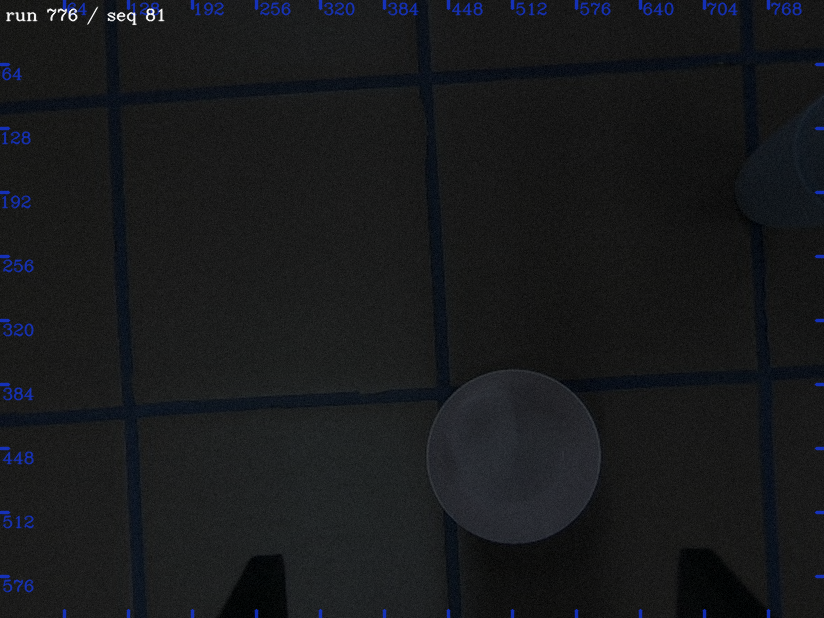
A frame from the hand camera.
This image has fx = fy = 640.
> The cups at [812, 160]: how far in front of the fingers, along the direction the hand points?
Approximately 22.9 centimeters.
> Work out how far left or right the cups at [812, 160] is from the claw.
Roughly 21.4 centimeters right.
